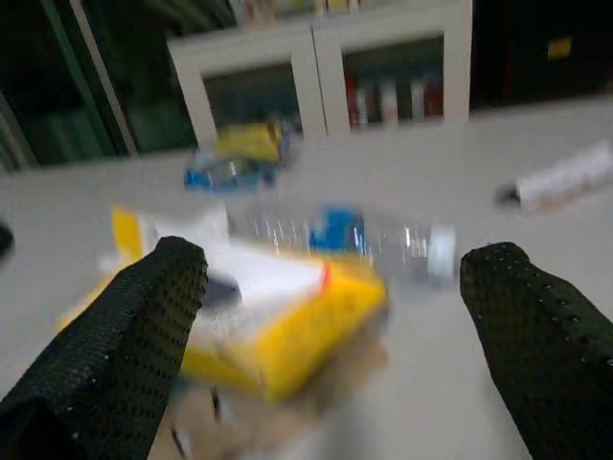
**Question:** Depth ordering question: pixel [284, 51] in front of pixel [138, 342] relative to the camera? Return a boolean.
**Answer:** False

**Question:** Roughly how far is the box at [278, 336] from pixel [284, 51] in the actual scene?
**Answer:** 869 millimetres

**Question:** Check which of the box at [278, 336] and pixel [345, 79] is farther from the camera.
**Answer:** Pixel [345, 79]

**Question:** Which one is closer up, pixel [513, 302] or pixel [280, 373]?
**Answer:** Pixel [513, 302]

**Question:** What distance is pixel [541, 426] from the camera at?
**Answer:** 69 millimetres

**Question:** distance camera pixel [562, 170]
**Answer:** 312 millimetres

